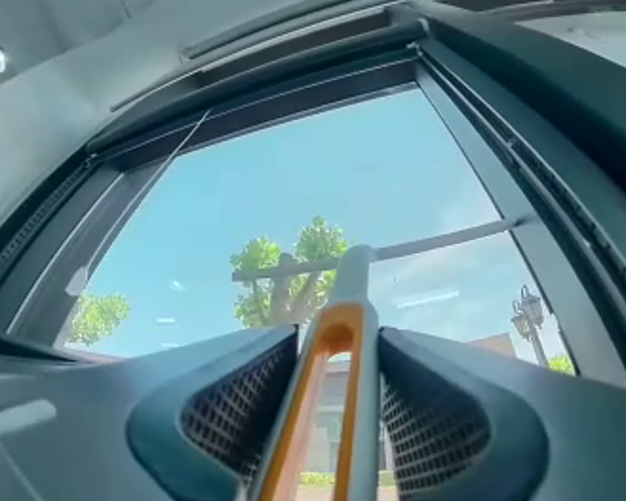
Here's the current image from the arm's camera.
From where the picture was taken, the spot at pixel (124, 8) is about 107.8 centimetres away.
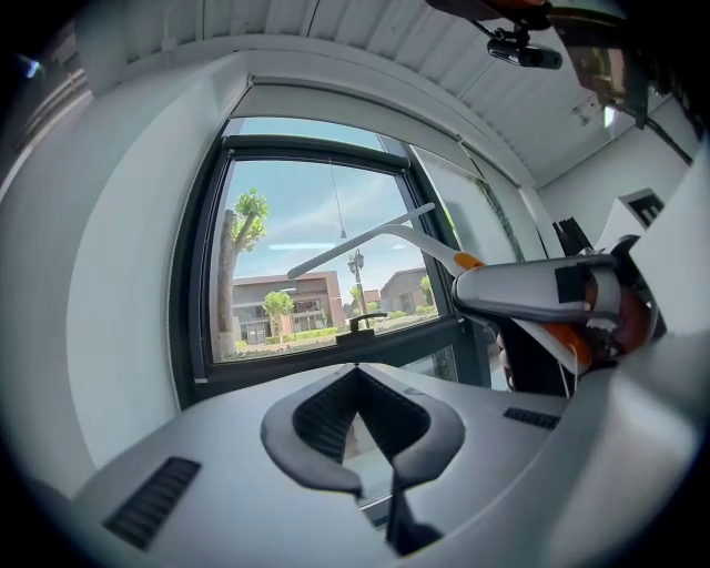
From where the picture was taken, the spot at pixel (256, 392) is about 6.5 centimetres away.
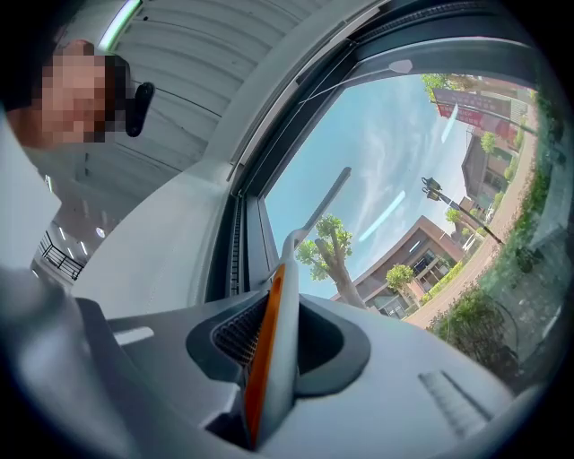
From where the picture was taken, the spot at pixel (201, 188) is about 50.2 centimetres away.
